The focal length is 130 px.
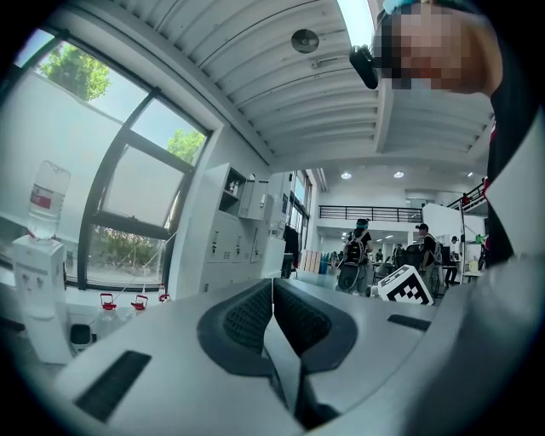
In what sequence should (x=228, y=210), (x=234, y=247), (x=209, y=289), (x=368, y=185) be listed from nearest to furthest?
(x=209, y=289) < (x=234, y=247) < (x=228, y=210) < (x=368, y=185)

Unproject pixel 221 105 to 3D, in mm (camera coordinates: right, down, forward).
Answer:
(-718, -1568, 1400)

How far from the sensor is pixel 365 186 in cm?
446.8

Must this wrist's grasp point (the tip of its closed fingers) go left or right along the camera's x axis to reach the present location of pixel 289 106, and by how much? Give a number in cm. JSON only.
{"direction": "right", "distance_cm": 23.7}

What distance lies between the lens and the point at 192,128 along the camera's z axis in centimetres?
152.6

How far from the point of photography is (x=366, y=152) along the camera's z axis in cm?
184.9

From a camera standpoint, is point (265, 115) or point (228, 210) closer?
point (228, 210)

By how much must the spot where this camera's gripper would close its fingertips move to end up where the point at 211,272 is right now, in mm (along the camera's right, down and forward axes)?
(-560, 444, 932)

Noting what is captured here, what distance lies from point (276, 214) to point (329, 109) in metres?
1.861

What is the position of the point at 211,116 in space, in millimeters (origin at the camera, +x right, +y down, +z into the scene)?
(-872, -1430, 1452)

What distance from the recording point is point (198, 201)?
1264mm

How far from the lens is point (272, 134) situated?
2169 mm

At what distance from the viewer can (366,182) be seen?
4.459 meters

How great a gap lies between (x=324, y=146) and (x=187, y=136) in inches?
94.46

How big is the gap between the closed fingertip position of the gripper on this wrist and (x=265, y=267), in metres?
1.912

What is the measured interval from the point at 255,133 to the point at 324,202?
397.9 cm

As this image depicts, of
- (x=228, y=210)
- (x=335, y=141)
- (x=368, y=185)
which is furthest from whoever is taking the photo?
(x=368, y=185)

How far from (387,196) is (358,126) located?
4018mm

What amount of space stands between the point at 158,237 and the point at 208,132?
172.1 centimetres

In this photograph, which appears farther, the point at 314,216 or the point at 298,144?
the point at 314,216

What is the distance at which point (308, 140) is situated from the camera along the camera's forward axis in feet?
7.157

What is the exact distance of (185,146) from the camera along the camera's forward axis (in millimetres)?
1495

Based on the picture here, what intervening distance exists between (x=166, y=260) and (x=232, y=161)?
171.4 cm

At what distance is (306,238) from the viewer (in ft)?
16.123

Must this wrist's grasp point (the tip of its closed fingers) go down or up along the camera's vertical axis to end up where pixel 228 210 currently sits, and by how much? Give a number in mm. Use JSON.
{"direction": "up", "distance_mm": 123}

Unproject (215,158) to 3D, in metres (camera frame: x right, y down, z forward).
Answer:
(-0.794, -0.795, 1.589)

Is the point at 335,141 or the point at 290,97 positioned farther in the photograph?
the point at 335,141
